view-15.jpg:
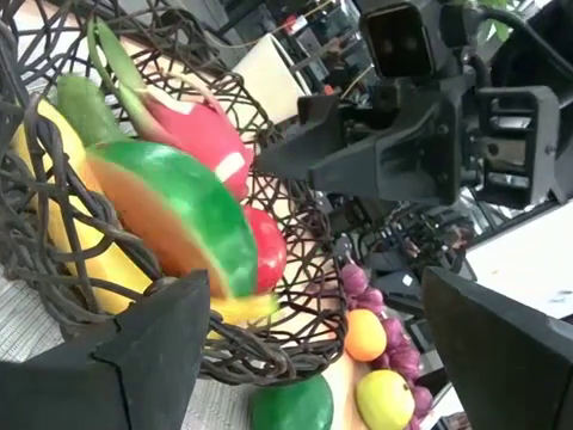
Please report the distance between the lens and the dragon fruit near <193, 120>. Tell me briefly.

Estimated at 293 mm.

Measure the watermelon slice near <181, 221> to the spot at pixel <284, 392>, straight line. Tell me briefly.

Somewhere around 172 mm.

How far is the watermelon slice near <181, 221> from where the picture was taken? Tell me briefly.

The watermelon slice near <181, 221> sits about 194 mm away.

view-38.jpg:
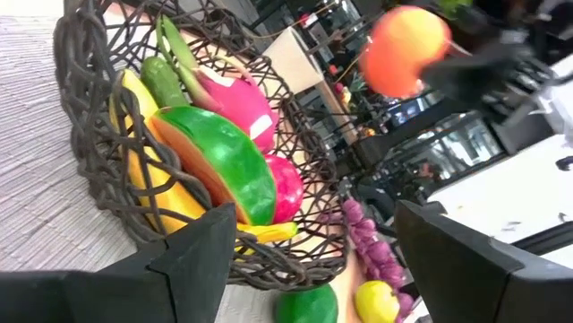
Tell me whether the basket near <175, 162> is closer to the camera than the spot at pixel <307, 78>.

Yes.

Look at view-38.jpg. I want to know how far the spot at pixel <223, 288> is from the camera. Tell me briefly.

Estimated at 90 mm.

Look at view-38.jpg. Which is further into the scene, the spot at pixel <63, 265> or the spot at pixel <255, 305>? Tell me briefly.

Looks like the spot at pixel <255, 305>.

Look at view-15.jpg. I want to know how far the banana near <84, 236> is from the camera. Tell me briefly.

Close to 139 mm.

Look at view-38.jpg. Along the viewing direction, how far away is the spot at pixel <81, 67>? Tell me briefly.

It's 142 mm away.

